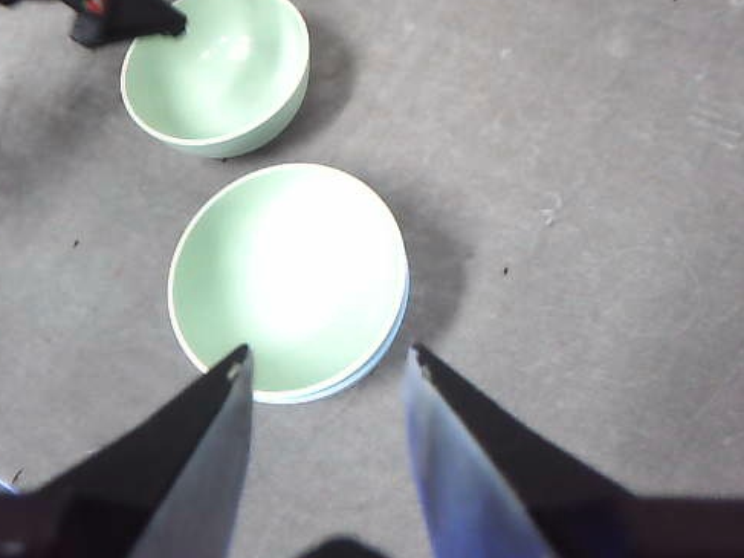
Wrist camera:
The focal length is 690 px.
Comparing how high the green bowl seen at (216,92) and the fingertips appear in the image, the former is higher.
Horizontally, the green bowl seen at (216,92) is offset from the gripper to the left.
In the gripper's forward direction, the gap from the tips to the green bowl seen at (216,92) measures 412 millimeters.
